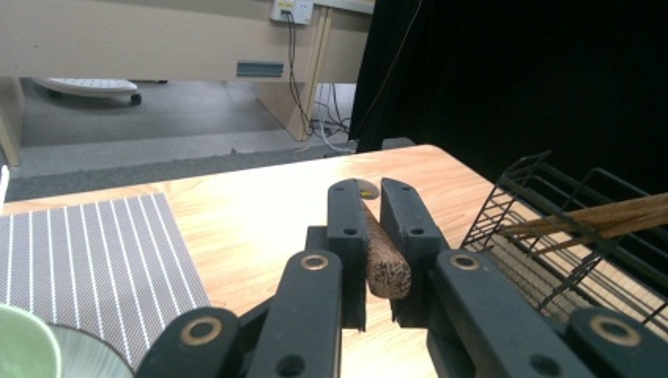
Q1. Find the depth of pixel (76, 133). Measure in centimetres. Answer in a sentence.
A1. From where the picture was taken, pixel (76, 133) is about 141.9 centimetres away.

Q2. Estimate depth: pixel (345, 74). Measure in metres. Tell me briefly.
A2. Pixel (345, 74) is at a depth of 1.744 metres.

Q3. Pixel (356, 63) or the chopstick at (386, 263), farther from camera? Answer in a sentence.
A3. In this photo, of pixel (356, 63) and the chopstick at (386, 263), the more distant one is pixel (356, 63).

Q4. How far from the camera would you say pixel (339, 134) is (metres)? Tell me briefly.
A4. Measured from the camera, pixel (339, 134) is 2.005 metres away.

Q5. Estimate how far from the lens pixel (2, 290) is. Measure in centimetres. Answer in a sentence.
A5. Relative to the camera, pixel (2, 290) sits at a depth of 25.4 centimetres.

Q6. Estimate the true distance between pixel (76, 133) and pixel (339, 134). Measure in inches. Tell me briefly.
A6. Pixel (76, 133) and pixel (339, 134) sit about 49.5 inches from each other.

